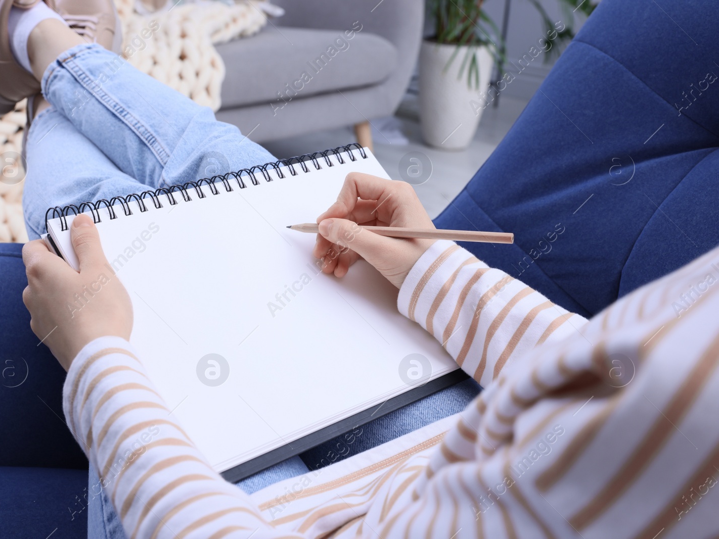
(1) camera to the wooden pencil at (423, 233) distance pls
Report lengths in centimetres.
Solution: 55.4 centimetres.
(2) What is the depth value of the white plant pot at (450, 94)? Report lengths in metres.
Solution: 1.919 metres.
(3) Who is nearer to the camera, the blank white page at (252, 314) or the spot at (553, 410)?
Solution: The spot at (553, 410).
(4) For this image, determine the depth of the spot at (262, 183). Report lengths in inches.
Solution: 25.2 inches.
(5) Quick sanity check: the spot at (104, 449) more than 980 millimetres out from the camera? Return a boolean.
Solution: False
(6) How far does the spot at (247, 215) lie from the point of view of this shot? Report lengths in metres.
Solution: 0.614 metres.
